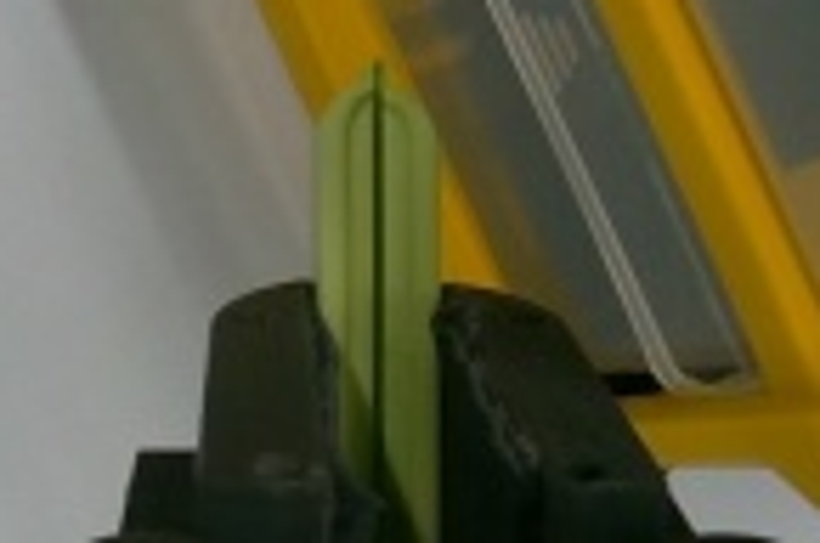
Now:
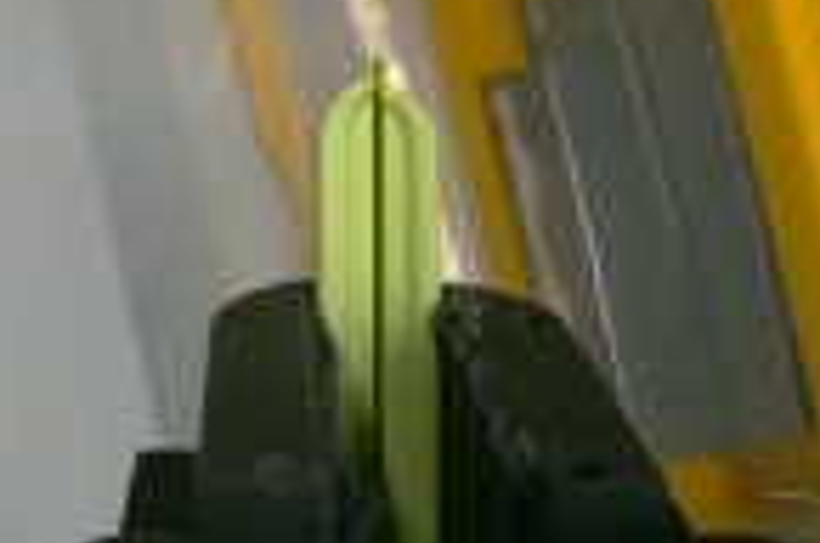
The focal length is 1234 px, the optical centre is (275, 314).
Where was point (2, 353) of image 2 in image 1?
out of view
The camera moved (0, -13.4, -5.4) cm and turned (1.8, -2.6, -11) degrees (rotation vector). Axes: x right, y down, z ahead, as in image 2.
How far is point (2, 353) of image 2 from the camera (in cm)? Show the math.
In image 1: out of view, so can't triangulate
Estimated depth ≈ 32.3 cm
